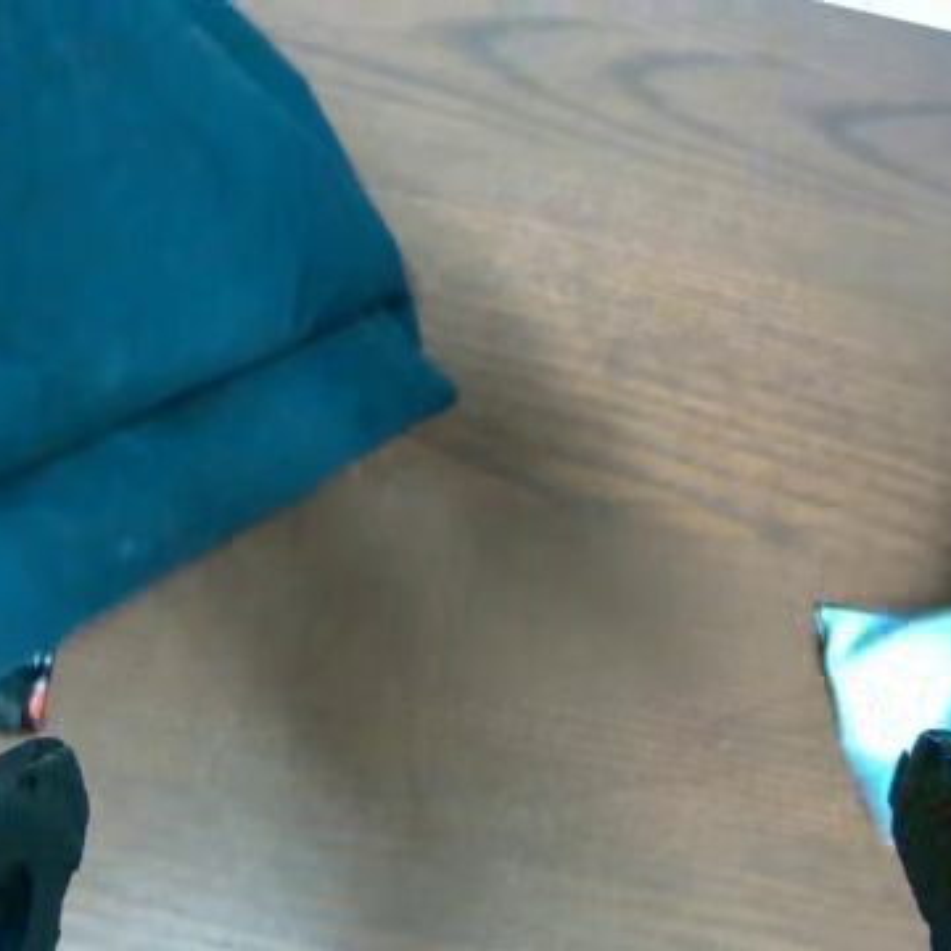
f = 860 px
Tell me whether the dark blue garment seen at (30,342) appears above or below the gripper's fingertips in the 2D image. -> above
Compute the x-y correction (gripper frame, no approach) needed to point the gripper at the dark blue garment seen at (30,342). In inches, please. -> 4.7 inches to the left, 0.3 inches up
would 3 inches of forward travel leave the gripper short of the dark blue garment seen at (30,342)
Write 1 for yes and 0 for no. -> 1
